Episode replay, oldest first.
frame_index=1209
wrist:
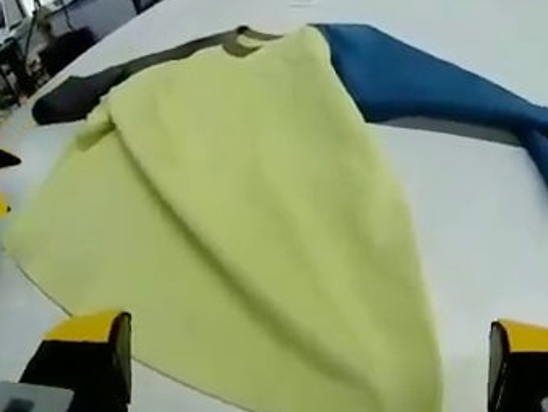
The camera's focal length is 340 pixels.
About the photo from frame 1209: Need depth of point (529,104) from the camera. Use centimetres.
approximately 18.2 centimeters
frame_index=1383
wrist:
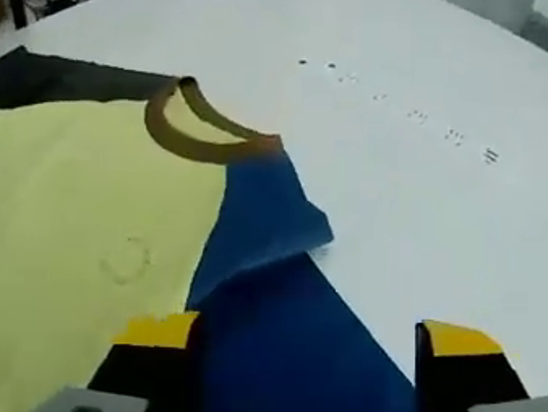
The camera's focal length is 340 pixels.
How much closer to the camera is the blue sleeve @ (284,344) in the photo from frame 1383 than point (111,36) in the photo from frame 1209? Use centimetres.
44.7 centimeters
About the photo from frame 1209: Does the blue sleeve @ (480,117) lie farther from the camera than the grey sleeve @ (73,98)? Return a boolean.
false
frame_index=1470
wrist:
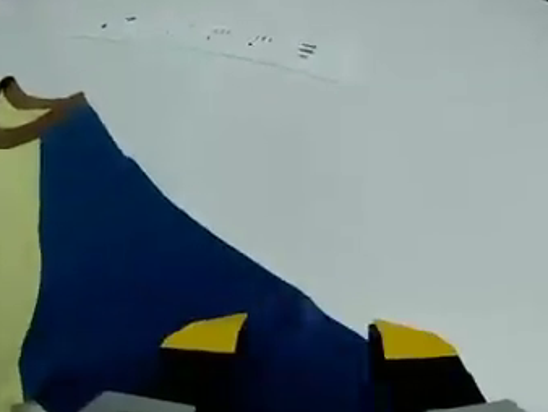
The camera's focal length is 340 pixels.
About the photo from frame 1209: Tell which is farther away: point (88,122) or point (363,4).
point (363,4)
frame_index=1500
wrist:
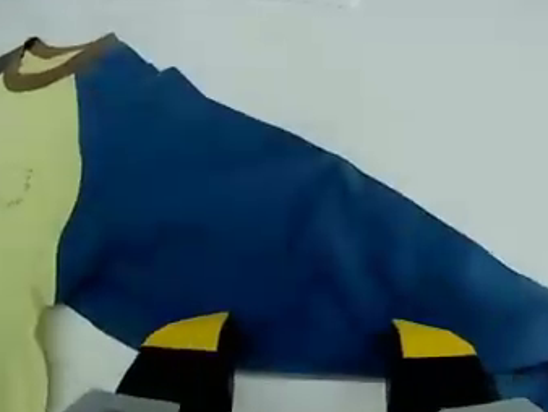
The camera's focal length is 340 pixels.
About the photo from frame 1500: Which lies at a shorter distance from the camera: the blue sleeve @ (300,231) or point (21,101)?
the blue sleeve @ (300,231)
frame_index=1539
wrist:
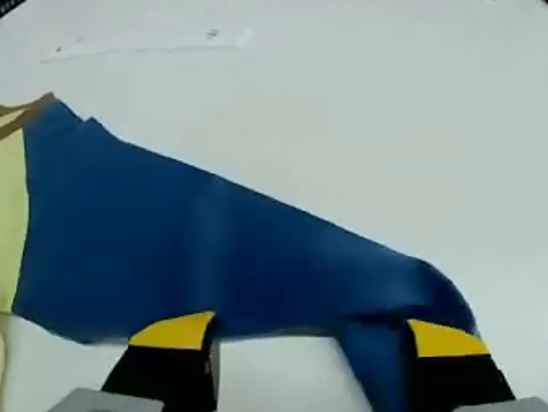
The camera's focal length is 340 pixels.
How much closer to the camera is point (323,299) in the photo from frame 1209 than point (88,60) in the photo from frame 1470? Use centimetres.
10.8 centimeters
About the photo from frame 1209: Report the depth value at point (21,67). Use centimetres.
approximately 64.7 centimeters
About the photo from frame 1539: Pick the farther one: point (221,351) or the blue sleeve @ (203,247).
the blue sleeve @ (203,247)
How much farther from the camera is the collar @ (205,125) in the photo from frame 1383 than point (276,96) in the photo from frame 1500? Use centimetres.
7.8 centimeters
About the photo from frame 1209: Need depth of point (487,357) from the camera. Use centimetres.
approximately 11.9 centimeters
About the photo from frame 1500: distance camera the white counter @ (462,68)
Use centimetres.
approximately 20.4 centimeters
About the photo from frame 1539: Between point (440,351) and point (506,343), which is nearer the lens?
point (440,351)
